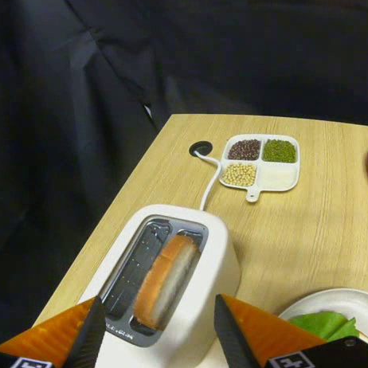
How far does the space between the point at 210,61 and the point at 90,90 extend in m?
0.410

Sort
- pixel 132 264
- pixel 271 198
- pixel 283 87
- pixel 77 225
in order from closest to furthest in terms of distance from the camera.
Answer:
pixel 132 264, pixel 271 198, pixel 283 87, pixel 77 225

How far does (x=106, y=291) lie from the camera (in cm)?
23.7

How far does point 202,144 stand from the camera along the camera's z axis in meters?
0.604

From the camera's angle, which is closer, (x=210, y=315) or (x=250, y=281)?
(x=210, y=315)

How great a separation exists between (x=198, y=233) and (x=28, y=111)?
708mm

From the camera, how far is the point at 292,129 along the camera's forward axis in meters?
0.559

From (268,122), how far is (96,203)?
67.8cm

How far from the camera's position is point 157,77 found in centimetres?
88.0

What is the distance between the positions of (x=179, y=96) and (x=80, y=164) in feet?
1.509

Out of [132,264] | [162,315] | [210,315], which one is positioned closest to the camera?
[162,315]

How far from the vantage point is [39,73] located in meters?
0.660

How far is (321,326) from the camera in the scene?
0.840ft

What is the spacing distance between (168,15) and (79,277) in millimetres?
799

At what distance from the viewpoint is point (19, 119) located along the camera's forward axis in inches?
25.49

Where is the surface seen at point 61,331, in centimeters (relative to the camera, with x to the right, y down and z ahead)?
(-5.3, 7.6, 8.9)

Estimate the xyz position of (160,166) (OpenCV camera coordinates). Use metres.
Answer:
(-0.054, -0.046, 0.601)

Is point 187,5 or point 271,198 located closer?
point 271,198

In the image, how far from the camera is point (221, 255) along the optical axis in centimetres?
23.5

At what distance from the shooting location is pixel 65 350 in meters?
0.075

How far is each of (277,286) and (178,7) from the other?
772 mm

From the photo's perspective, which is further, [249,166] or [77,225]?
[77,225]

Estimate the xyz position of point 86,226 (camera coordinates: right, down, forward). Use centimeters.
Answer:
(-35.6, 17.8, 89.9)
